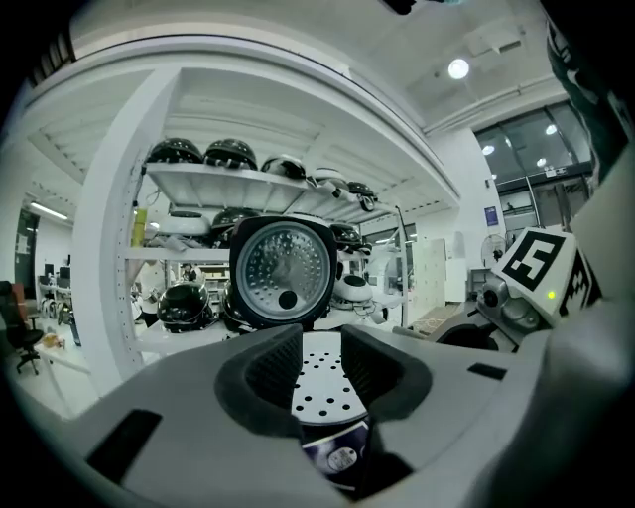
<question>is the surface at (276, 205) further away than 0.6 meters from cam</question>
<answer>yes</answer>
<question>distance from the surface at (349, 321) to the surface at (433, 209)?</question>
<answer>4.236 meters</answer>
<question>Is the surface at (433, 209) further back in the scene than the surface at (211, 142)?</question>
<answer>yes</answer>
<question>Could you tell me how far apart the surface at (284, 138) and the surface at (211, 142) really are?</question>
<answer>0.931 meters</answer>
<question>the depth at the surface at (349, 321)?</question>
<answer>0.898 meters</answer>
<question>For this image, determine the depth of the surface at (183, 293).</question>
<answer>0.658 meters</answer>
